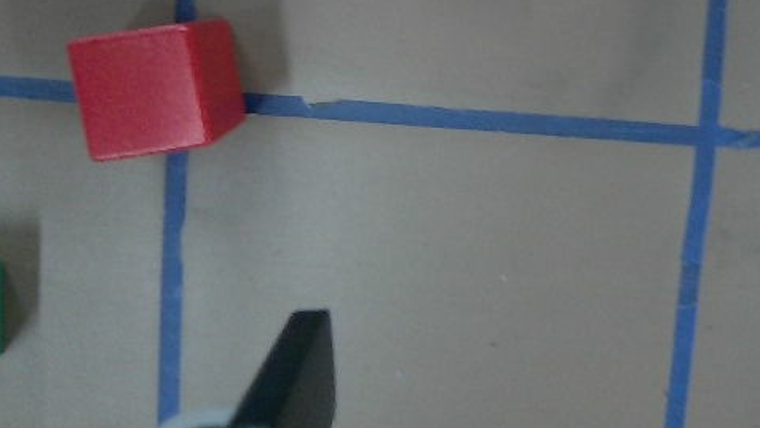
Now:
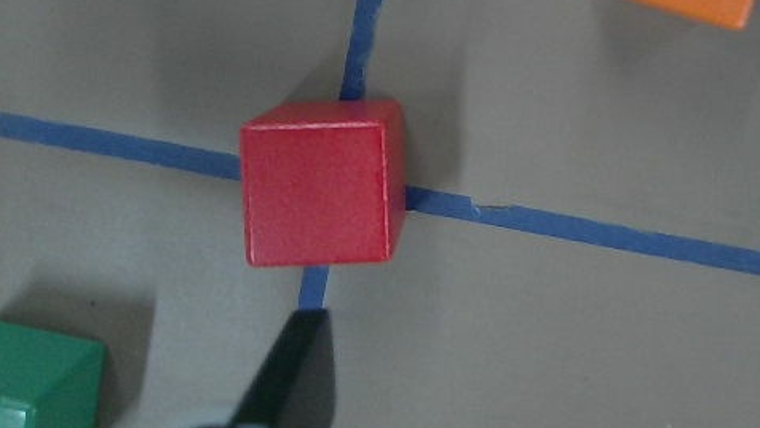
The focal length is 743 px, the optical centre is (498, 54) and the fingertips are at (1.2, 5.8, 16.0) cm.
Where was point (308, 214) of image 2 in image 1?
[136, 113]
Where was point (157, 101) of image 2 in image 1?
[14, 43]
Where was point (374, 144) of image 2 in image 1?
[184, 45]
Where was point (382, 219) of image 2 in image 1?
[199, 109]
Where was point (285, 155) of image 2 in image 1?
[109, 63]
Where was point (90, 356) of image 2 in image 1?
out of view
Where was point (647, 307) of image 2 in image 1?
[469, 175]
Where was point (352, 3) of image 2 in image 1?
out of view
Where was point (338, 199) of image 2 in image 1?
[160, 96]
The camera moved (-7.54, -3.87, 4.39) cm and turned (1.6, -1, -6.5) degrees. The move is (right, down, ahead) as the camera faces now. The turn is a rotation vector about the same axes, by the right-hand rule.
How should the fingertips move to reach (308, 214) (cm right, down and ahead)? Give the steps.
Match in image 1: (136, 113)
Lens distortion: small
Without the rotation = (136, 113) rotated by (-1.6, 1, 6.5) degrees = (146, 93)
Shift in x = 146 - 308 = -162 px
Pixels from centre = 146 - 498 = -352 px
Depth = (focal length × move right - pixels from centre × move ahead) / shift = (743 × (-7.54) - (-352) × 4.39) / (-162) = (-5602.22 - (-1545.28)) / (-162) = -4056.94 / (-162) = 25.0 cm
Right of the camera = (x - centre x) × depth / focal length = (308 - 498) × 25.0 / 743 = -6.4 cm
Down from the camera = (y - centre y) × depth / focal length = (214 - 54) × 25.0 / 743 = 5.4 cm
From the fingertips = (right, down, depth) - fingertips = (-6.4, 5.4, 25.0) - (1.2, 5.8, 16.0) = (-7.6, -0.4, 9.0) cm
Between the fingers? no
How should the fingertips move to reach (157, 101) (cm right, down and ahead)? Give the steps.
Match in image 1: (14, 43)
Lens distortion: small
Without the rotation = (14, 43) rotated by (-1.6, 1, 6.5) degrees = (36, 10)
Shift in x = 36 - 157 = -121 px
Pixels from centre = 36 - 498 = -462 px
Depth = (focal length × move right - pixels from centre × move ahead) / shift = (743 × (-7.54) - (-462) × 4.39) / (-121) = (-5602.22 - (-2028.18)) / (-121) = -3574.04 / (-121) = 29.5 cm
Right of the camera = (x - centre x) × depth / focal length = (157 - 498) × 29.5 / 743 = -13.5 cm
Down from the camera = (y - centre y) × depth / focal length = (101 - 54) × 29.5 / 743 = 1.9 cm
From the fingertips = (right, down, depth) - fingertips = (-13.5, 1.9, 29.5) - (1.2, 5.8, 16.0) = (-14.7, -3.9, 13.5) cm
Between the fingers? no
